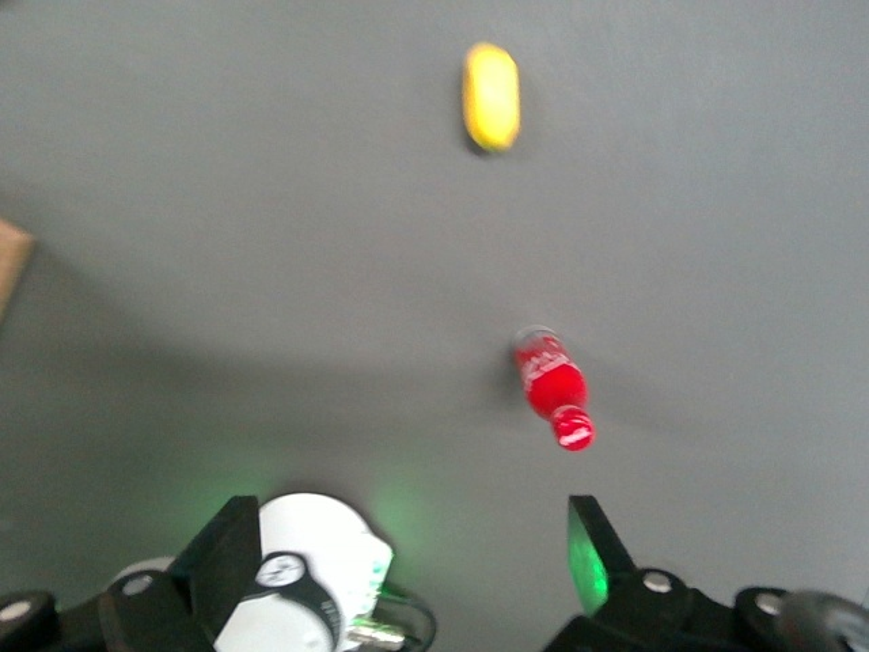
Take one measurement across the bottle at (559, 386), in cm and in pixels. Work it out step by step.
Physical size ≈ 4.8 cm
Endpoints: (526, 397), (583, 379)
Size in pixels = √((583 − 526)² + (397 − 379)²) = 60 px
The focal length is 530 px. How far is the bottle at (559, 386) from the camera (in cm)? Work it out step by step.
Distance from the camera = focal length × physical size / size in pixels = 530 × 4.8 / 60 = 42.4 cm
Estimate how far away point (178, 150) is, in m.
0.49
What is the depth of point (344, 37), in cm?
46.7
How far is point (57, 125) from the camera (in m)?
0.49
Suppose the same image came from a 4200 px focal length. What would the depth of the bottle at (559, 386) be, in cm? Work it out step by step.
Distance from the camera = focal length × physical size / size in pixels = 4200 × 4.8 / 60 = 336.0 cm
